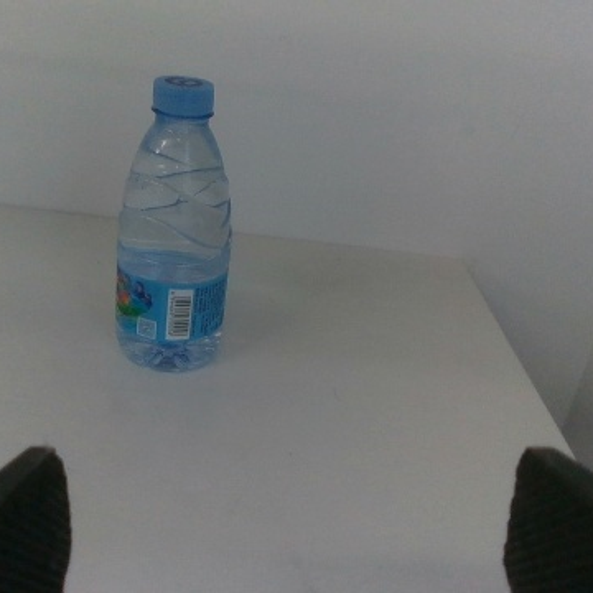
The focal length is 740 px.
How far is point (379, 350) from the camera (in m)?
0.51
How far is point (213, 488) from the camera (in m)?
0.36
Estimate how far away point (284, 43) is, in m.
0.58
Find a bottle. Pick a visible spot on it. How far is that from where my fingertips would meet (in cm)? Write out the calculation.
Where the fingertips would meet: pixel (290, 501), depth ~ 11.9 cm
Bottle: pixel (173, 244), depth ~ 41.9 cm
Ahead = object depth - fingertip depth = 41.9 - 11.9 = 30.0 cm
Right of the fingertips ~ -4.7 cm
Down from the fingertips ~ -6.4 cm
Straight-line distance = sqrt(ahead**2 + right**2 + down**2) = sqrt(30.0**2 + (-4.7)**2 + (-6.4)**2) = 31.0 cm
